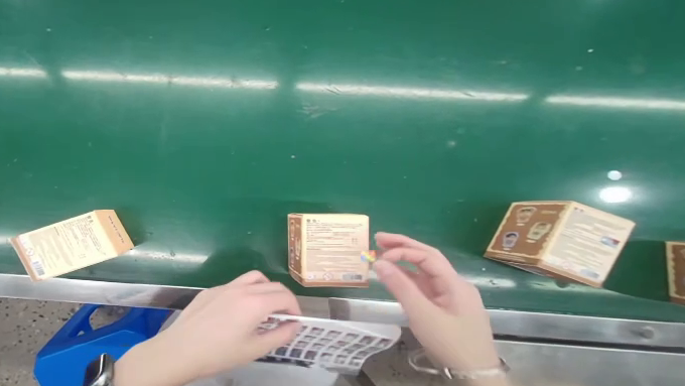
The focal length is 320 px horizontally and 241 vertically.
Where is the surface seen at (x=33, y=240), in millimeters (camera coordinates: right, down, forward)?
(-324, 71, 251)

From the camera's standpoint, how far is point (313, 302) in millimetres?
471

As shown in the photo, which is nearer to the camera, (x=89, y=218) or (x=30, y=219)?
(x=89, y=218)

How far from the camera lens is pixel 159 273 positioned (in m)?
0.360

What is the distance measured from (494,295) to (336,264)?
256 mm

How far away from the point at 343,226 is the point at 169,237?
21.5 centimetres

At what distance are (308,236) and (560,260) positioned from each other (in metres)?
0.276

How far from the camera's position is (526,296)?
0.530 meters

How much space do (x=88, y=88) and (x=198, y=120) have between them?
0.161 metres

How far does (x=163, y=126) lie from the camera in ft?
1.217

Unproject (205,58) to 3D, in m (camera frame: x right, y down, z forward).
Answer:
(-0.174, -0.241, 0.396)

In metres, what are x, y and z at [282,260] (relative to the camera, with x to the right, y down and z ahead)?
(-0.075, 0.119, 0.420)

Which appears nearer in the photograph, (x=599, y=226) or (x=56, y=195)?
(x=56, y=195)

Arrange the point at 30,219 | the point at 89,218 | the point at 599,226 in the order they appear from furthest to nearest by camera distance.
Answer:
the point at 599,226, the point at 30,219, the point at 89,218

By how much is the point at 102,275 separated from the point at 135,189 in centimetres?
15.8

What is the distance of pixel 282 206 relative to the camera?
425 millimetres

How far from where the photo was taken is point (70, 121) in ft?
1.074

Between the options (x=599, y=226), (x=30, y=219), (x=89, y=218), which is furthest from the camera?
(x=599, y=226)

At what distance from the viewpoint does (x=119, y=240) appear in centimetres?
30.8

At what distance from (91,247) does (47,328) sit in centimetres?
114.1

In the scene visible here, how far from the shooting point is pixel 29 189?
1.006 feet

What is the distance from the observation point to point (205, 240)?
0.383m

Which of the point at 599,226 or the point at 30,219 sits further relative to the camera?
the point at 599,226
